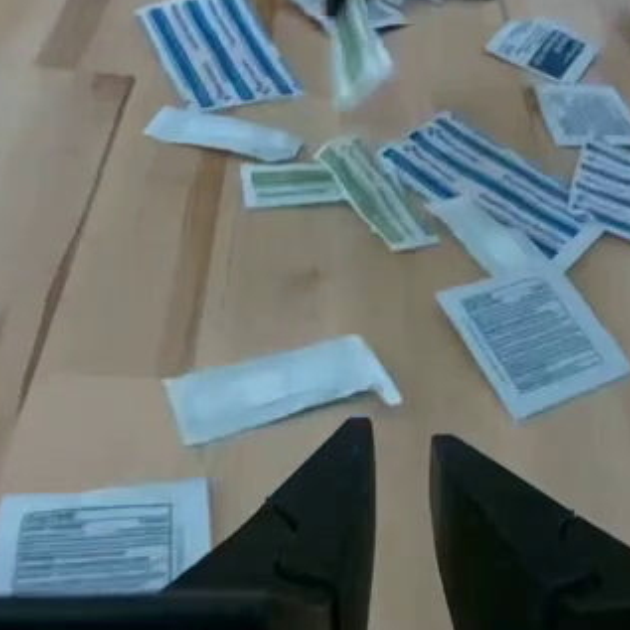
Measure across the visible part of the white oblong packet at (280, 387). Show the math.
Actual size ≈ 6.2 cm
Edge pixels: (171, 410), (381, 367)
Size in pixels = √((381 - 171)² + (410 - 367)²) = 214 px
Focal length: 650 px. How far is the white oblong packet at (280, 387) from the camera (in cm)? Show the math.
Depth = focal length × actual size / size in pixels = 650 × 6.2 / 214 = 18.8 cm
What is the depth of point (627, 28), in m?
0.365
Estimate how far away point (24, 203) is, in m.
0.219
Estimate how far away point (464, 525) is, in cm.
8.4
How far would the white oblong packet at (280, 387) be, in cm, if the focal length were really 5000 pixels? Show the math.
Depth = focal length × actual size / size in pixels = 5000 × 6.2 / 214 = 144.9 cm
